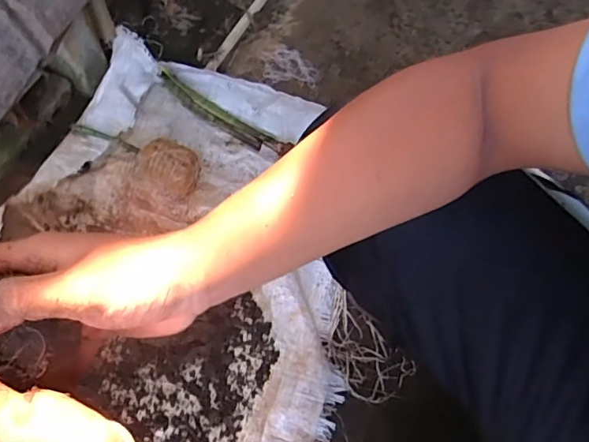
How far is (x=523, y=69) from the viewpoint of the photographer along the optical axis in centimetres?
34.6

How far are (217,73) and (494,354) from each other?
69.1 centimetres

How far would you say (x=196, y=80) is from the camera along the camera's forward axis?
36.39 inches

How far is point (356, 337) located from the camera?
0.761 metres

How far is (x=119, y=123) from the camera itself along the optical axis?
86.5 centimetres

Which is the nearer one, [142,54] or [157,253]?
[157,253]

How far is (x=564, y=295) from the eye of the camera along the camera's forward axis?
456 mm

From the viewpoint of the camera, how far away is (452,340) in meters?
0.478

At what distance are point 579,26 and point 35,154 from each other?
2.649ft

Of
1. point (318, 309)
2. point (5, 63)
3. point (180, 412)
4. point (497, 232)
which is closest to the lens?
point (497, 232)

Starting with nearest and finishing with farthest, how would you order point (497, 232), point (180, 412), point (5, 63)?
point (497, 232) → point (5, 63) → point (180, 412)

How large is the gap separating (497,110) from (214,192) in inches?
22.28

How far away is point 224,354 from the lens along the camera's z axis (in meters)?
0.736

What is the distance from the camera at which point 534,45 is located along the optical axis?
0.346 meters

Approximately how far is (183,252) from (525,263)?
0.316 metres

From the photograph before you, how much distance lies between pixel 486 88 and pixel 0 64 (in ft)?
1.743

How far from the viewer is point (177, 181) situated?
2.673 feet

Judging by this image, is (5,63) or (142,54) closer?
(5,63)

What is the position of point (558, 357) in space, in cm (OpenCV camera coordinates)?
(23.0, 11.9, 45.7)

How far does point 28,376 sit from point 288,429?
1.631 ft

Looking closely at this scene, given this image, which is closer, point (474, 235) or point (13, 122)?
point (474, 235)

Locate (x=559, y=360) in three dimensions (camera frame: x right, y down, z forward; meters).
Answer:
(0.230, 0.121, 0.456)

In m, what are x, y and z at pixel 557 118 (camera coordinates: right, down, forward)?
(0.176, -0.069, 0.352)
